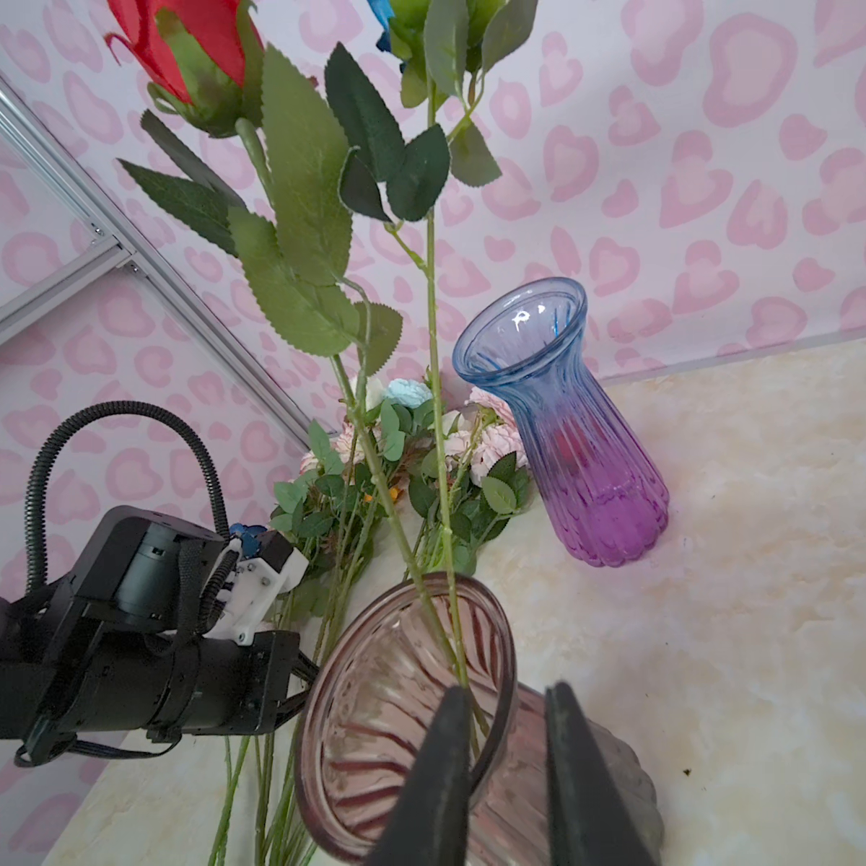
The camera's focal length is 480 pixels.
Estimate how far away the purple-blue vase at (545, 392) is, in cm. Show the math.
True span ≈ 22.6 cm
Edges: (505, 295), (618, 565)
Span in pixels = √((618 - 505)² + (565 - 295)²) = 293 px
Distance from the camera = focal length × true span / span in pixels = 480 × 22.6 / 293 = 37.0 cm
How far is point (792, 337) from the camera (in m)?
0.523
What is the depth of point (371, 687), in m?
0.213
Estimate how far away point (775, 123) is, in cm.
40.6
